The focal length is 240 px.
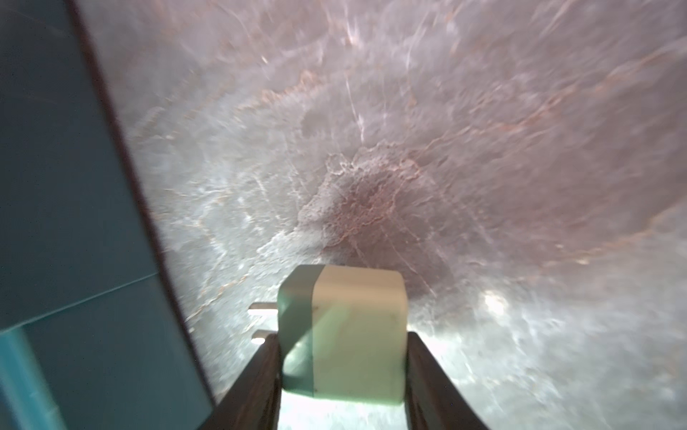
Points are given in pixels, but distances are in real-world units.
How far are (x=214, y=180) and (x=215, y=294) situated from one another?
0.212 ft

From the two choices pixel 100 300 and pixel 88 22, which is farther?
pixel 88 22

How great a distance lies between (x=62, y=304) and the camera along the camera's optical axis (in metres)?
0.102

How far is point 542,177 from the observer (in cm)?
10.7

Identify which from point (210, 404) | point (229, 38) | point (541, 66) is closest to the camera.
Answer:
point (541, 66)

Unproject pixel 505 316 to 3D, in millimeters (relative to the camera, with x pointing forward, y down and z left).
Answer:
(115, 47, -79)

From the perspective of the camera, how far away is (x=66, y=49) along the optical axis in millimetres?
134

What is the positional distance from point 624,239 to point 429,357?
10.6 centimetres

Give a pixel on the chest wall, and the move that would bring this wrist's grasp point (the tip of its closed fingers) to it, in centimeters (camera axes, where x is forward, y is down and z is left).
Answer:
[55,186], offset (1.6, -6.1, 13.2)

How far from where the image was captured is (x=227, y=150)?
13.8cm

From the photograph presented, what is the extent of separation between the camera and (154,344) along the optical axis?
0.438ft

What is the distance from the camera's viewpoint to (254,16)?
0.128 m

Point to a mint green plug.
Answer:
(357,328)

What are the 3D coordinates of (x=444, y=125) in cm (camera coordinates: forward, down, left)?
(11.3, -3.7, -5.0)

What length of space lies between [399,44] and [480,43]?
0.035m

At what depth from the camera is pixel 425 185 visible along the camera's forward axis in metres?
0.117

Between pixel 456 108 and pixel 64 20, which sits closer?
pixel 456 108

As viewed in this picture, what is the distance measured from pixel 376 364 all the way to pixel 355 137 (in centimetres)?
9.2

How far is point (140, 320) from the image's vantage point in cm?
13.0
